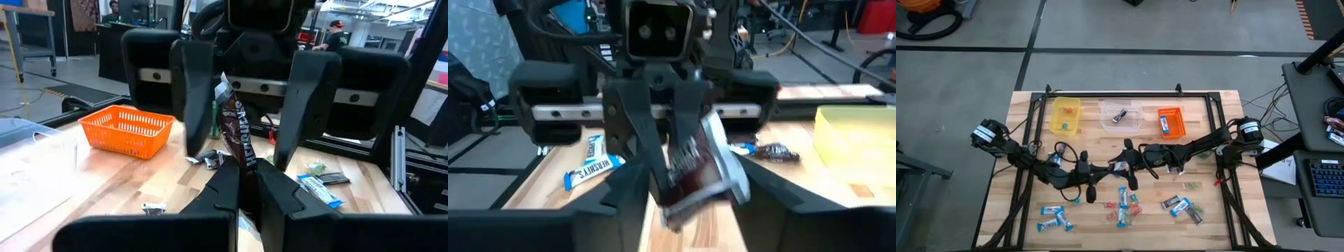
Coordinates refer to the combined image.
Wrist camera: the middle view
the bar at (693, 171) separation from fingertips - 0.6 inches
